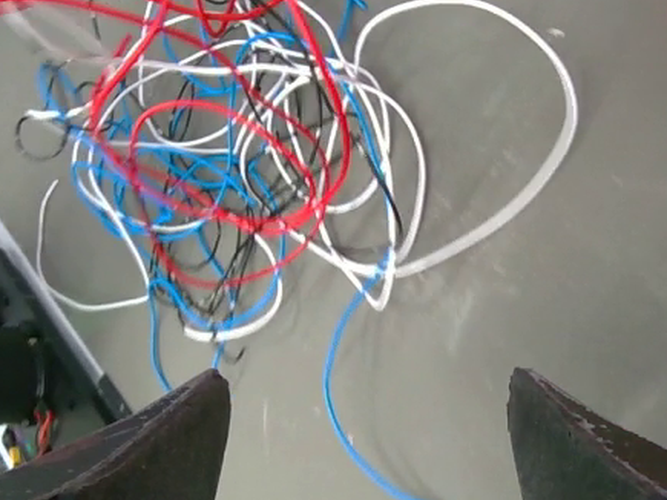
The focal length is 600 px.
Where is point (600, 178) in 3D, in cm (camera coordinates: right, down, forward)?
(9.4, -2.5, 20.7)

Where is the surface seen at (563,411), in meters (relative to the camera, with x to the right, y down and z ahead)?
(0.043, 0.030, 0.107)

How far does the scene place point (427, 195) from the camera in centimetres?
24.7

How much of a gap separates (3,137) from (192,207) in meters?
0.213

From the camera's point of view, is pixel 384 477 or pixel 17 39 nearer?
pixel 384 477

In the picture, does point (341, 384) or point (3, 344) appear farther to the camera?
point (3, 344)

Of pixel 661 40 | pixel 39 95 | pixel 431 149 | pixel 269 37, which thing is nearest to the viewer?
pixel 661 40

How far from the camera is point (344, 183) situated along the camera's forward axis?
0.272 meters

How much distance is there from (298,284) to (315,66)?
10.1cm

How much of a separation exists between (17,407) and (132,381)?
8.4 centimetres

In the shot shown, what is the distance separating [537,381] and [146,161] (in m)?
0.286

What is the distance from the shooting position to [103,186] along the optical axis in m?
0.380

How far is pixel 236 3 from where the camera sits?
318mm

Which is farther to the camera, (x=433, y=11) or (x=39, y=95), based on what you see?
(x=39, y=95)

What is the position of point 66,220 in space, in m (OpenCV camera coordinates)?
(-0.171, -0.018, 0.403)

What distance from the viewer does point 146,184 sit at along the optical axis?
0.353 metres

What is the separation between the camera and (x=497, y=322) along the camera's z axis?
0.225m

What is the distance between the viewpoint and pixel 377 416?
25.4 centimetres

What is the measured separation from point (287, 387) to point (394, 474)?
0.222 ft

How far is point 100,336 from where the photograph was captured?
37.7 centimetres

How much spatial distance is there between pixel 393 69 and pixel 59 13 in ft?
0.886

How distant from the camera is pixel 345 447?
0.864 ft

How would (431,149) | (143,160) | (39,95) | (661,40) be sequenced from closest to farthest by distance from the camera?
(661,40)
(431,149)
(143,160)
(39,95)
